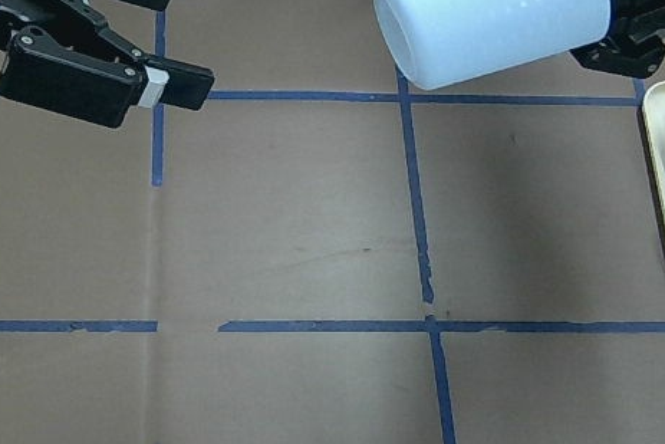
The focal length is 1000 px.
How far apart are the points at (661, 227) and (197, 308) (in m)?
0.43
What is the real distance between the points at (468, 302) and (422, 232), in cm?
7.7
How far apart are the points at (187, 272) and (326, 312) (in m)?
0.13
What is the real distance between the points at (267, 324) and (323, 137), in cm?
19.6
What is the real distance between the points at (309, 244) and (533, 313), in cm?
20.3
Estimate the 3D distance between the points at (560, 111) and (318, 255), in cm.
29.5
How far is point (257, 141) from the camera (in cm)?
94.6
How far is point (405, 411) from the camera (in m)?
0.82
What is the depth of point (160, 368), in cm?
83.3
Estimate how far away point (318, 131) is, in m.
0.95
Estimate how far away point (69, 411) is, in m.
0.81
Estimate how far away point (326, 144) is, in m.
0.95
